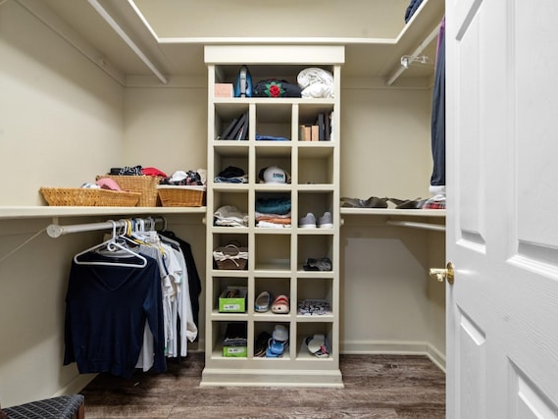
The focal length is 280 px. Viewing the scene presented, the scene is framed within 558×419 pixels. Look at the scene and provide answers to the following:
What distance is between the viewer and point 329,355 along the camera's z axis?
72.6 inches

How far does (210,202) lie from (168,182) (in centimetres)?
34

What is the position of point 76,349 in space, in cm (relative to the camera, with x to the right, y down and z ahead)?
(-104, 72, 146)

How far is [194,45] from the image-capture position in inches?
70.1

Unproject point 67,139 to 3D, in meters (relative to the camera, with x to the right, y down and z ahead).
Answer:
(-1.17, -0.38, 1.55)

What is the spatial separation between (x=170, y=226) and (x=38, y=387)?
1.13m

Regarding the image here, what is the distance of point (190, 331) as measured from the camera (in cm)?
176

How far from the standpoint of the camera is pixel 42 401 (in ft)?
3.43

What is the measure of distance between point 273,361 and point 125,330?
90 centimetres

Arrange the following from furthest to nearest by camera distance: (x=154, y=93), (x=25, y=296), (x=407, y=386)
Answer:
(x=154, y=93) → (x=407, y=386) → (x=25, y=296)

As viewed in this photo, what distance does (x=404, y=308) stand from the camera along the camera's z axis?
7.25ft

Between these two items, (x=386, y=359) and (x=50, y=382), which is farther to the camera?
(x=386, y=359)

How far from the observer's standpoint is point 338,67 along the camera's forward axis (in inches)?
70.6

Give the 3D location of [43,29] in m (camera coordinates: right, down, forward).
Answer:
(-1.15, -0.88, 1.38)

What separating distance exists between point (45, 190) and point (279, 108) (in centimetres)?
136

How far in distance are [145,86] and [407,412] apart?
276 cm

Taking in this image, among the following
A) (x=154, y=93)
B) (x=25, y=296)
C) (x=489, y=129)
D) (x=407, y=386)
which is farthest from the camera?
(x=154, y=93)

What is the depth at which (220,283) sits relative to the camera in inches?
82.8

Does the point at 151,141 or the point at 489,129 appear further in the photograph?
the point at 151,141

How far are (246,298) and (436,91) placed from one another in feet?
5.28

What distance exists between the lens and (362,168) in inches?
87.5

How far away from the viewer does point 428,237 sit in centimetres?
221

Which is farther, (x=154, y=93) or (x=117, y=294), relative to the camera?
(x=154, y=93)
